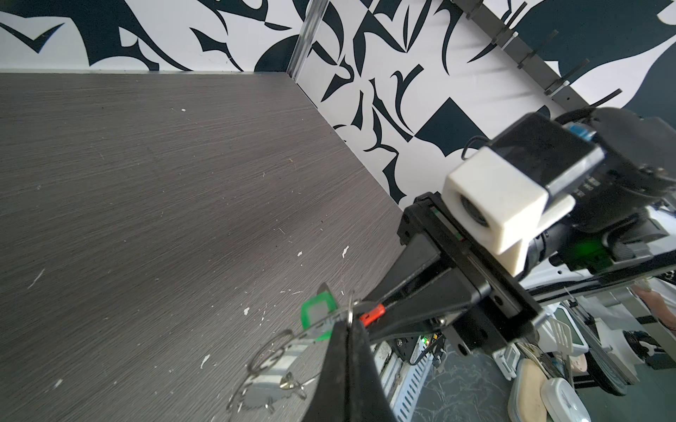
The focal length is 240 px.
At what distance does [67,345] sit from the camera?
265 millimetres

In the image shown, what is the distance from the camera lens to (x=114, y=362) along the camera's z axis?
27.7cm

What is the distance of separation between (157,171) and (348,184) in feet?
1.40

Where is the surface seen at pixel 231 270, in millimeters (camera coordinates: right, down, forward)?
(-193, 108, 395)

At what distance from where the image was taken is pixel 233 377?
325mm

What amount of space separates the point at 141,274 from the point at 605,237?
51.7cm

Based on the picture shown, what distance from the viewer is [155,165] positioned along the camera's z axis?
420mm

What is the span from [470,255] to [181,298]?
0.38 metres

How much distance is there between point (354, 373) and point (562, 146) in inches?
4.07

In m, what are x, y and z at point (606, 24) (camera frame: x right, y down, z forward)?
(0.487, -0.312, 0.441)

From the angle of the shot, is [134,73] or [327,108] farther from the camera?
[327,108]

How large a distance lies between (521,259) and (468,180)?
0.07m

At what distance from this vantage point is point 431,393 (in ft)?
1.51

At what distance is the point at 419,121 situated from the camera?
0.69 m

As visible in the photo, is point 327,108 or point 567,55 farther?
point 327,108

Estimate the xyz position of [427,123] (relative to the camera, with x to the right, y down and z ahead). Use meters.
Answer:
(0.232, -0.210, 0.683)

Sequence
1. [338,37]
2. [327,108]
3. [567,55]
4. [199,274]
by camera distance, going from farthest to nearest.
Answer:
[327,108] → [338,37] → [567,55] → [199,274]

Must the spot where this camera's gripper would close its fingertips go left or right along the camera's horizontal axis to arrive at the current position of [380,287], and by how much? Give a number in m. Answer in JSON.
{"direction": "right", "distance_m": 0.022}

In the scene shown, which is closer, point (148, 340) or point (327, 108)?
point (148, 340)

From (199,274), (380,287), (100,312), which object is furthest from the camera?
(199,274)

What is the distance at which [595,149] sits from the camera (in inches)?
3.30

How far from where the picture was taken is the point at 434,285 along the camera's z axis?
0.14m

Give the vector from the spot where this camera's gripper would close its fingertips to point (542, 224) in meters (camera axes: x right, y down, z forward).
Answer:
(0.088, -0.041, 0.011)

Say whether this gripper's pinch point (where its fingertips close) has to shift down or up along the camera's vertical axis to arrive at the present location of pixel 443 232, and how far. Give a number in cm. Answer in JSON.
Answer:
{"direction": "up", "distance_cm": 3.1}

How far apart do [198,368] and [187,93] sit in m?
0.53

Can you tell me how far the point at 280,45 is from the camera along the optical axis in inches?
29.96

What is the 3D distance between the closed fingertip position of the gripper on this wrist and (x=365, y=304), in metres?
0.06
